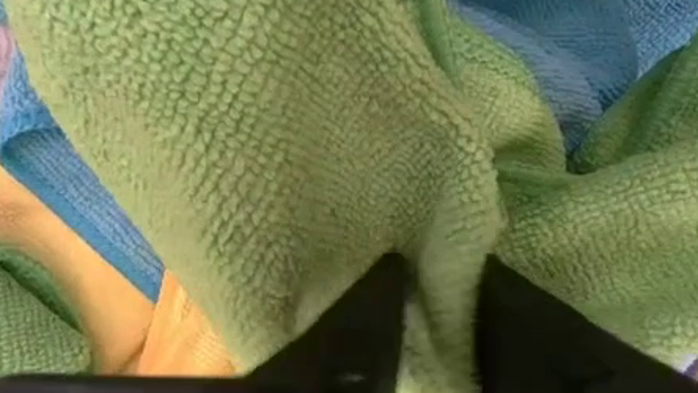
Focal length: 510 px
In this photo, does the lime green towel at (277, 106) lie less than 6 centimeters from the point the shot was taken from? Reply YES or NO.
NO
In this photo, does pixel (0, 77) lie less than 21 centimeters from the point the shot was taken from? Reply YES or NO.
YES
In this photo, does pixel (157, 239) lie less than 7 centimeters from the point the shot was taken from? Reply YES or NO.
NO
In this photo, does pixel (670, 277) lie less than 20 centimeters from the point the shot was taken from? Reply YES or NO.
YES
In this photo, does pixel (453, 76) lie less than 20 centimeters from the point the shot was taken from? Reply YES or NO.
YES
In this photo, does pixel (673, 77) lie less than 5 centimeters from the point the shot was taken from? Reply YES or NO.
NO
